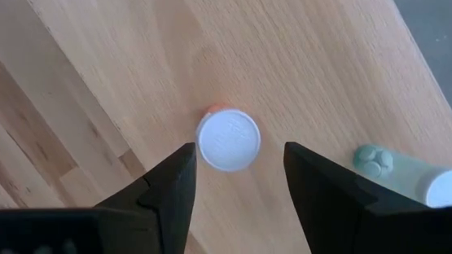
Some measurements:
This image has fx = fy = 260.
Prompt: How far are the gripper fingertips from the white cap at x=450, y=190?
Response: 9.6 centimeters

